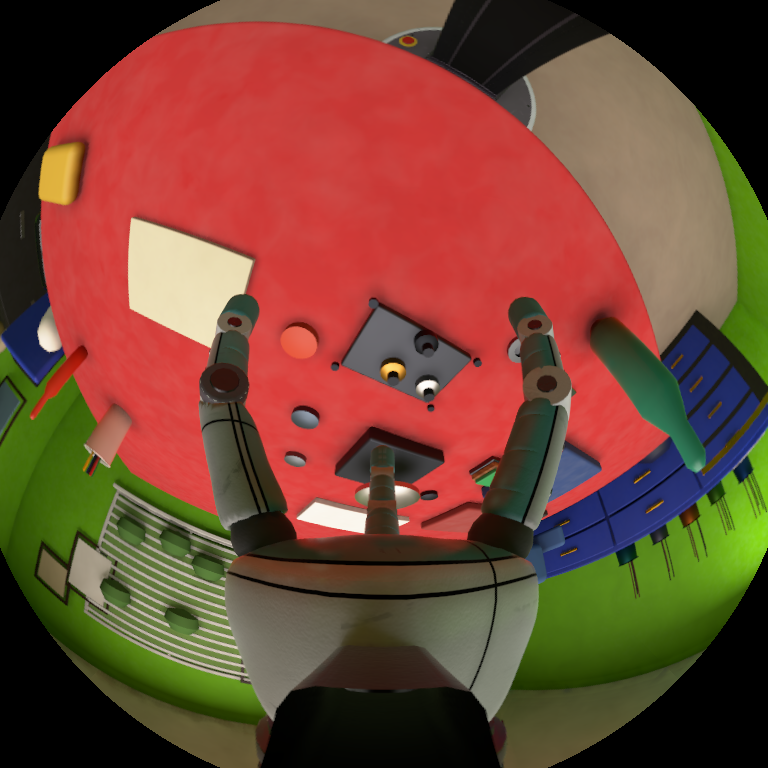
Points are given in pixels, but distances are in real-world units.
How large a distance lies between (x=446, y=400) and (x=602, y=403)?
33.5 centimetres

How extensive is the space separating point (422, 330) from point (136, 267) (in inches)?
14.85

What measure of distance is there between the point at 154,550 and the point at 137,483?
26.35 inches

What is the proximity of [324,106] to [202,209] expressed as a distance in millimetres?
156

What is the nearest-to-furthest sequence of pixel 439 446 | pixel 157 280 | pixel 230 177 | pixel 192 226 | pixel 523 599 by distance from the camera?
pixel 523 599, pixel 230 177, pixel 192 226, pixel 157 280, pixel 439 446

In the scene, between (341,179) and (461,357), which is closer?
(341,179)

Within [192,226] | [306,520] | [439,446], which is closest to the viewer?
[192,226]

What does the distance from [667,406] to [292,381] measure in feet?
1.46

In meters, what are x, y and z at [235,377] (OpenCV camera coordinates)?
(-0.042, -0.002, 0.062)

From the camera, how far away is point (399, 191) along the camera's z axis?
0.572 feet

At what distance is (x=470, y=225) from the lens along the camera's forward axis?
192mm

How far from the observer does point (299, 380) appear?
32.5cm

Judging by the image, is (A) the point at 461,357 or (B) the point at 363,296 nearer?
(B) the point at 363,296

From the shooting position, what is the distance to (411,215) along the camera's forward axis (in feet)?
0.62

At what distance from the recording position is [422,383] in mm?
295

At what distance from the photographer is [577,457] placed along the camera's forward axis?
16.73 inches

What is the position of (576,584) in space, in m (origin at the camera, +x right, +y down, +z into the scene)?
(2.038, 2.122, 1.480)

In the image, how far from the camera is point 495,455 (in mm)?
456

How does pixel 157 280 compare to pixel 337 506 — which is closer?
pixel 157 280

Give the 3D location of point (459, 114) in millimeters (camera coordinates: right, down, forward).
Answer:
(64, -229, 117)

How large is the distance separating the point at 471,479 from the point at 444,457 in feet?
0.45

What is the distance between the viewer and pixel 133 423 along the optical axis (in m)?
0.43

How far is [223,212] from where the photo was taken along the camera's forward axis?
17.3cm
